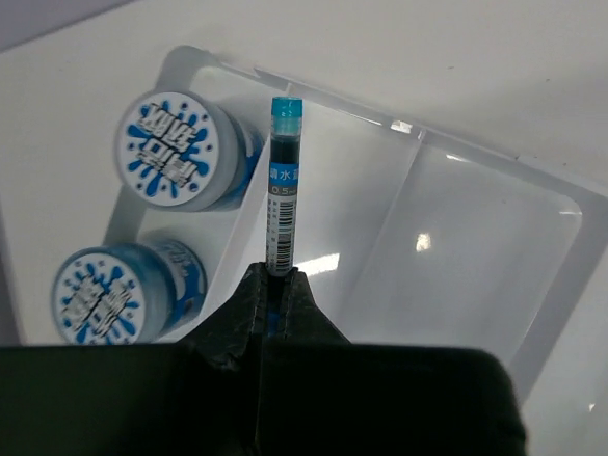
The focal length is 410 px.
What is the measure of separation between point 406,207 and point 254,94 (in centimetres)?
12.4

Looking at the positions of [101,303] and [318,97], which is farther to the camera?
[318,97]

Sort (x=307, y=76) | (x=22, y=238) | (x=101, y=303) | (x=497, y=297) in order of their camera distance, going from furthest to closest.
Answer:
(x=22, y=238)
(x=307, y=76)
(x=497, y=297)
(x=101, y=303)

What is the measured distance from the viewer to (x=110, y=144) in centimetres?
29.6

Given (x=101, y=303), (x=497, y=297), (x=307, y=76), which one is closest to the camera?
(x=101, y=303)

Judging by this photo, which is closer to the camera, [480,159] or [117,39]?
[480,159]

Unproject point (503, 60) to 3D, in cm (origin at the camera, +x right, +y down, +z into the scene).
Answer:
(11.7, -9.8, 24.0)

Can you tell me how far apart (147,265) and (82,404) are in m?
0.21

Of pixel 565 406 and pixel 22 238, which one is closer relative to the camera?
pixel 565 406

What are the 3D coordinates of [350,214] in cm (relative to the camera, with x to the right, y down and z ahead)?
(2.9, -0.8, 25.8)

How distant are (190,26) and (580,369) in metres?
0.33

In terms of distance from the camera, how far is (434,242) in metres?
0.25

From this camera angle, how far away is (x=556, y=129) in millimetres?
236

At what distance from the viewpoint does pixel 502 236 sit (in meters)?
0.24

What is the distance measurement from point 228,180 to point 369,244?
97 mm

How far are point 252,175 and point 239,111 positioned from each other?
56mm

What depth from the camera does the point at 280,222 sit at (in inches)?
4.69

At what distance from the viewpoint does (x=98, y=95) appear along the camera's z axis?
0.30 meters

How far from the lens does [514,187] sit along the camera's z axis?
0.781 ft

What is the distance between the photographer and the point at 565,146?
23.5 cm

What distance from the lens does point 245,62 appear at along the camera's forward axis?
273 mm

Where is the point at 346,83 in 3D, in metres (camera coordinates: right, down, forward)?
(0.027, -0.092, 0.260)

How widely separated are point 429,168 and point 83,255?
0.20 m
